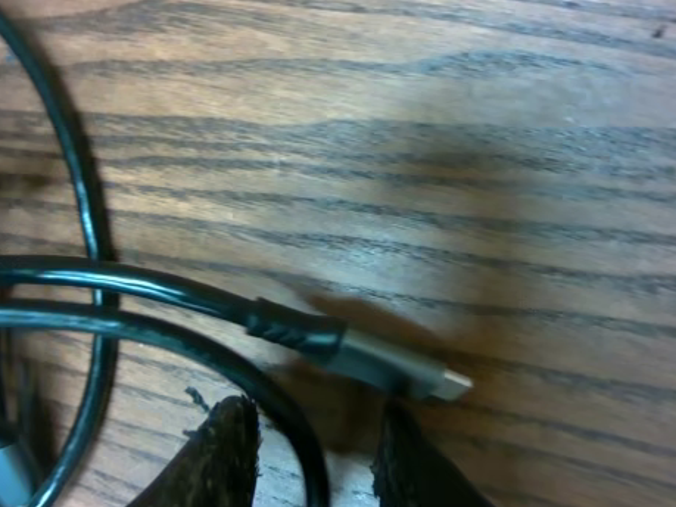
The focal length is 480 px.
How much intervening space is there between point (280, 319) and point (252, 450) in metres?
0.025

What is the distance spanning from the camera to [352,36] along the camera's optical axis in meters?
0.094

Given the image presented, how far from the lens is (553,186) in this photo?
8.8 centimetres

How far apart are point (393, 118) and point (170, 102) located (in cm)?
4.9

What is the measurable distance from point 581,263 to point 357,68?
5.6 cm

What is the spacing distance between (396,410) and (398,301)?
0.021 m

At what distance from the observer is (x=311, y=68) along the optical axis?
0.096 meters

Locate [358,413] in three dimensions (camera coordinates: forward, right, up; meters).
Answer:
(0.099, 0.004, -0.033)

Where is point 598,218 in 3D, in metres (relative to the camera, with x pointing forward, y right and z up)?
(0.087, 0.047, 0.006)

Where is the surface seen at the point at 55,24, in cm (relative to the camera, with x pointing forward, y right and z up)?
(10.9, -6.6, 5.4)

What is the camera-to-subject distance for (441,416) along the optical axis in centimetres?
9.6

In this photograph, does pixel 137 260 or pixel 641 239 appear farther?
pixel 137 260

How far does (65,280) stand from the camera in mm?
96

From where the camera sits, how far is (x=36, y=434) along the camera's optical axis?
118 mm

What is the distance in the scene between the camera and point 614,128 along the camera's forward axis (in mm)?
85

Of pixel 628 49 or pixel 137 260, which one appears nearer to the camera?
pixel 628 49

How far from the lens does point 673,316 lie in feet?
0.280

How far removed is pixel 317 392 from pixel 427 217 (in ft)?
0.141

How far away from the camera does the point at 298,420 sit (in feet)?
0.322

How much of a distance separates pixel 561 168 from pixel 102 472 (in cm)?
12.3
